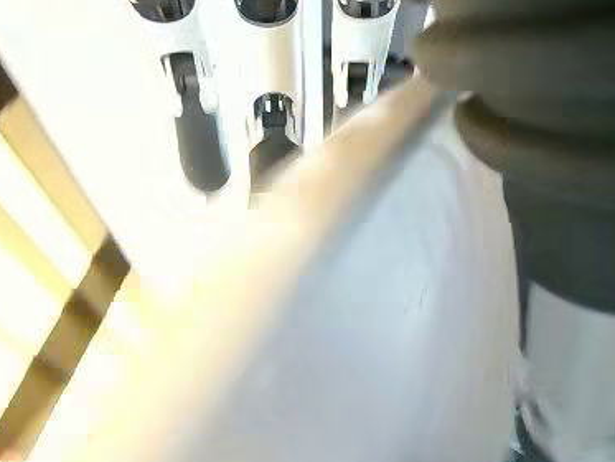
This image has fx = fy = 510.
shallower of the point at 607,367 and the point at 485,390 - The point at 607,367
the point at 602,324 vs the point at 314,405 nearer - The point at 602,324
the point at 493,152 observed depth - 0.070m
camera range to the point at 427,150 - 0.107m
Euclidean distance the point at 521,302 to the point at 493,152 - 0.030m
the point at 521,302 observed depth - 0.086m
